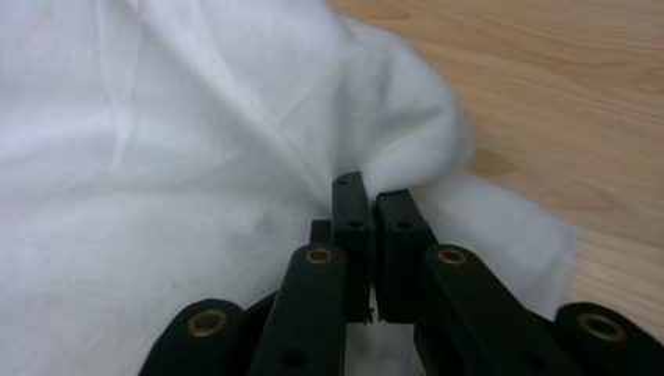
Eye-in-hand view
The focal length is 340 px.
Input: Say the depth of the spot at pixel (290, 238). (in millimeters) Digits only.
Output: 106
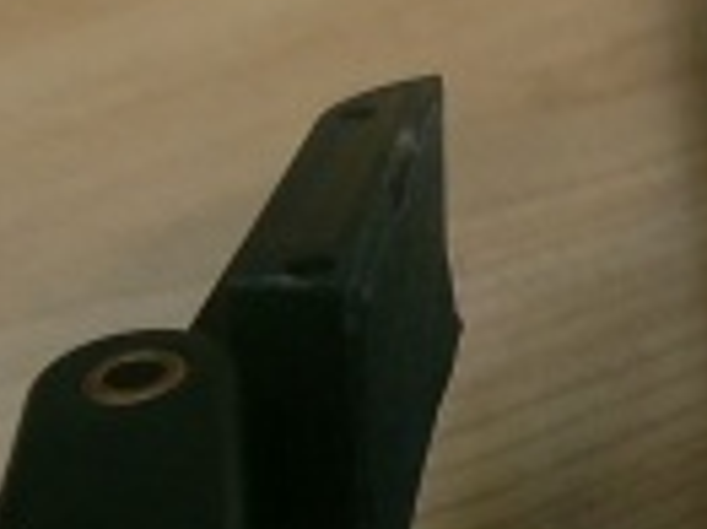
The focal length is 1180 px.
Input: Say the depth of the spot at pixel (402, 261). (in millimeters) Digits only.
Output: 88
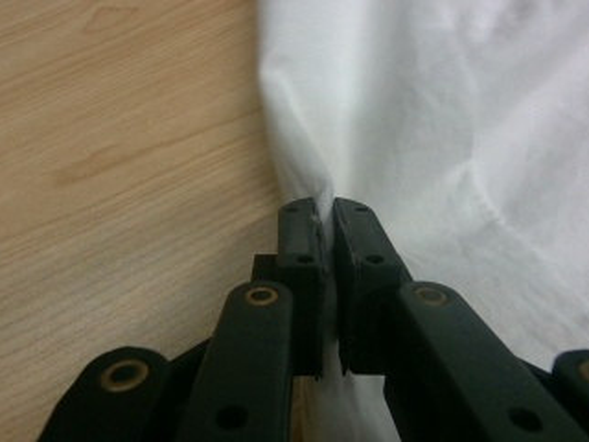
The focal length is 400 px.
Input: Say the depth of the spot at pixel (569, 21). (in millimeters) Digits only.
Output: 150
